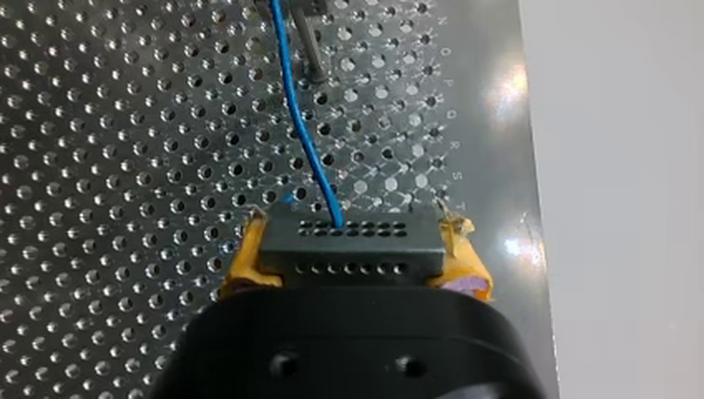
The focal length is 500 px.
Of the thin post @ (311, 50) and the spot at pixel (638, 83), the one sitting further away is the spot at pixel (638, 83).
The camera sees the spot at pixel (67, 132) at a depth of 32.7 centimeters.
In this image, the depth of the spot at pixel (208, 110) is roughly 32.4 centimeters.
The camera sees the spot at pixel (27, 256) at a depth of 32.8 centimeters.
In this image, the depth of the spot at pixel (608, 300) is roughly 32.6 centimeters.
